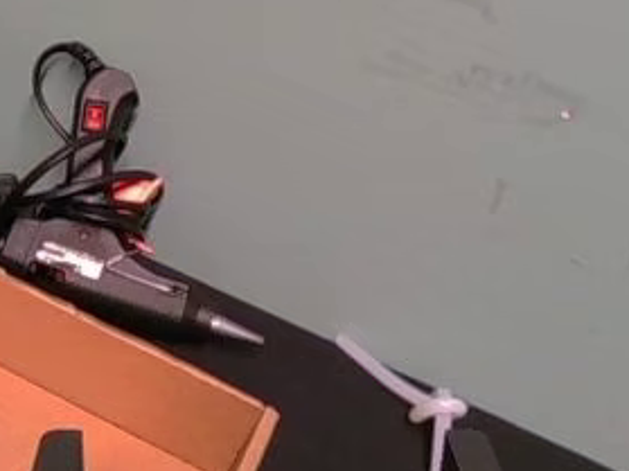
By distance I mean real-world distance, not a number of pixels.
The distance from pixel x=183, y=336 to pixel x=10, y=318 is 8.8 cm.
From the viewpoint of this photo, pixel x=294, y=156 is 41.2 cm away.
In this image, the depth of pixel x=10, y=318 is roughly 33.6 cm.
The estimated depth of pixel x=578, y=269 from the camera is 40.4 cm.
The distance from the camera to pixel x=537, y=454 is 43.4 cm.
